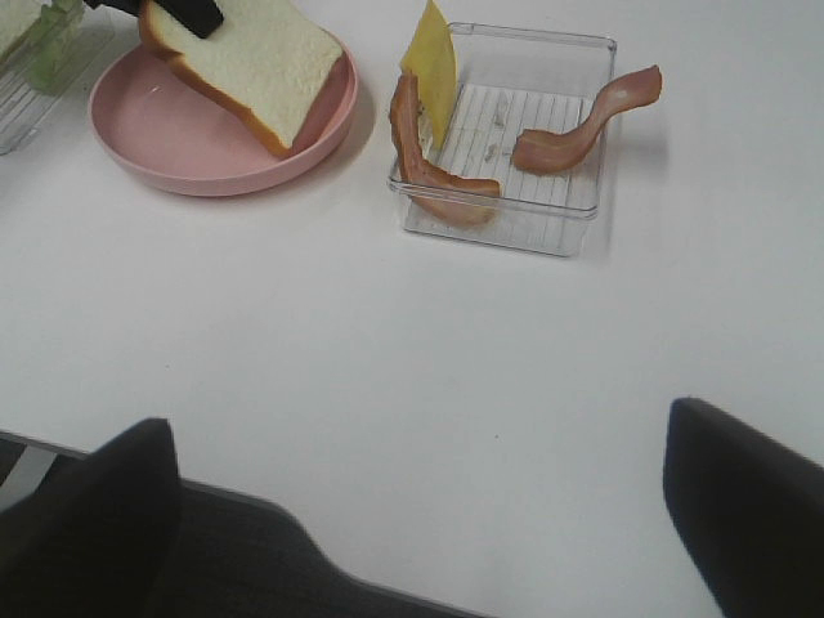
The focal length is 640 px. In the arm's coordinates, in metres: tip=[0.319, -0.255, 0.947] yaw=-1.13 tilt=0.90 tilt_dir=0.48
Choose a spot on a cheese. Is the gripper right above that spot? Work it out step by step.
Cheese: pixel (430, 54)
Going straight down, the gripper lands at: (422, 583)
Error right in the picture ≈ 0.010 m
Error up in the picture ≈ 0.333 m
Picture right, in the arm's axes = (cos(yaw), sin(yaw)) = (cos(-1.13), sin(-1.13)) = (0.427, -0.904)
Picture up, in the arm's axes = (-sin(yaw), cos(yaw)) = (0.904, 0.427)
Move = error right × picture right + error up × picture up = 0.010 × (0.427, -0.904) + 0.333 × (0.904, 0.427) = (0.305, 0.133) m
Goal = tip + move = (0.319, -0.255) + (0.305, 0.133) = (0.624, -0.122) m
Length of the move = √(0.305² + 0.133²) = 0.333 m
Lined up (within 0.02 m)? 0.333 ≥ 0.02, so no
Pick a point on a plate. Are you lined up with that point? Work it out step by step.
Plate: pixel (168, 134)
Going straight down, the gripper lands at: (422, 583)
Error right in the picture ≈ -0.191 m
Error up in the picture ≈ 0.318 m
Picture right, in the arm's axes = (cos(yaw), sin(yaw)) = (cos(-1.13), sin(-1.13)) = (0.427, -0.904)
Picture up, in the arm's axes = (-sin(yaw), cos(yaw)) = (0.904, 0.427)
Move = error right × picture right + error up × picture up = -0.191 × (0.427, -0.904) + 0.318 × (0.904, 0.427) = (0.206, 0.308) m
Goal = tip + move = (0.319, -0.255) + (0.206, 0.308) = (0.525, 0.053) m
Length of the move = √(0.206² + 0.308²) = 0.371 m
Lined up (within 0.02 m)? 0.371 ≥ 0.02, so no
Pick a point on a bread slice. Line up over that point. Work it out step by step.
Bread slice: pixel (267, 63)
Going straight down, the gripper lands at: (422, 583)
Error right in the picture ≈ -0.107 m
Error up in the picture ≈ 0.340 m
Picture right, in the arm's axes = (cos(yaw), sin(yaw)) = (cos(-1.13), sin(-1.13)) = (0.427, -0.904)
Picture up, in the arm's axes = (-sin(yaw), cos(yaw)) = (0.904, 0.427)
Move = error right × picture right + error up × picture up = -0.107 × (0.427, -0.904) + 0.340 × (0.904, 0.427) = (0.262, 0.242) m
Goal = tip + move = (0.319, -0.255) + (0.262, 0.242) = (0.581, -0.013) m
Length of the move = √(0.262² + 0.242²) = 0.357 m
Already lined up (within 0.02 m)? 0.357 ≥ 0.02, so no
